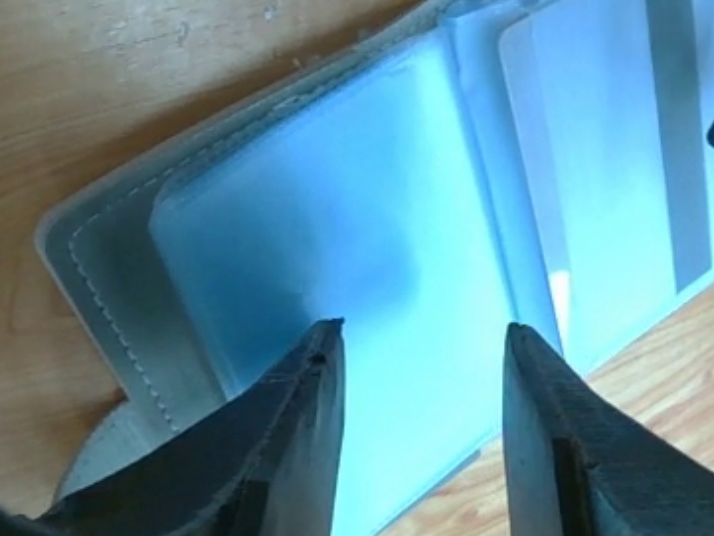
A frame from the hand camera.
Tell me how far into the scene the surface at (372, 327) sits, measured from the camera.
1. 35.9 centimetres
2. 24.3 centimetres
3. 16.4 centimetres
3.
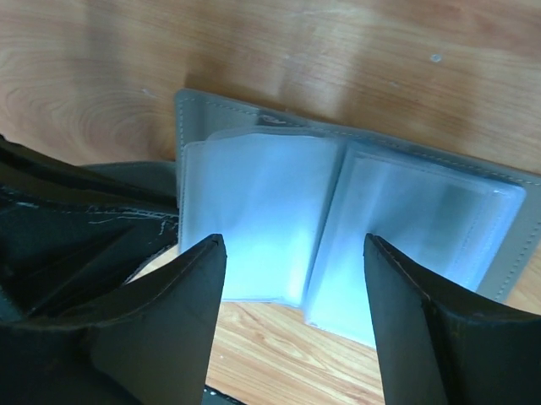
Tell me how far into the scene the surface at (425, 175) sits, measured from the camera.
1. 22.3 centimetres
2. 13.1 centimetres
2.
